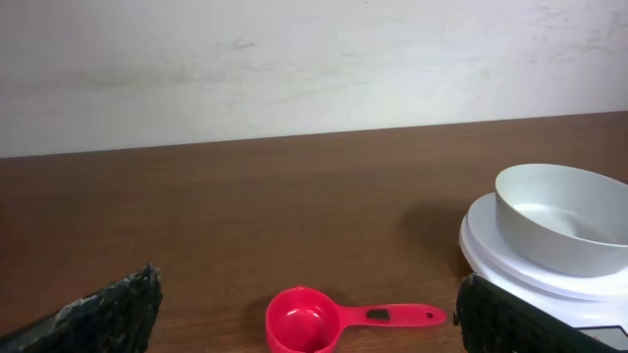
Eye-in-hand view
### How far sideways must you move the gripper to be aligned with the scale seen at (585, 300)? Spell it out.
twenty-two centimetres to the right

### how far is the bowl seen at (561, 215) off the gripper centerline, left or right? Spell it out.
twenty-five centimetres to the right

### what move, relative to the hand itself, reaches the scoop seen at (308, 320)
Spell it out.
zero centimetres to the left, then fifteen centimetres down, then eleven centimetres forward

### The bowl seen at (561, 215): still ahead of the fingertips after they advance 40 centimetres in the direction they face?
nope

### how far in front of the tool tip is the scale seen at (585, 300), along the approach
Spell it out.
eleven centimetres

